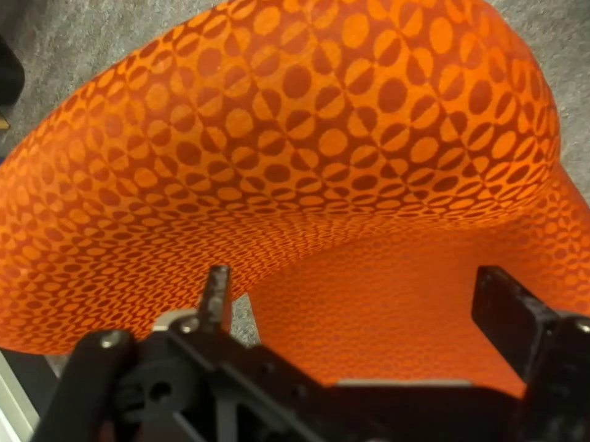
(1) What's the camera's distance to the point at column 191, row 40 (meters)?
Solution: 0.197
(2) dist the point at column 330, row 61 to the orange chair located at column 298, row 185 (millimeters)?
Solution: 56
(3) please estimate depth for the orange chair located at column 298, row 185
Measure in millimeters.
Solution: 209
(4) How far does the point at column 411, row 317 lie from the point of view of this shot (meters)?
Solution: 0.638
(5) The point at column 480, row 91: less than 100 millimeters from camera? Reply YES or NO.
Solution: NO
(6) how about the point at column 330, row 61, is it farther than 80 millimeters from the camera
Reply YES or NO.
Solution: YES
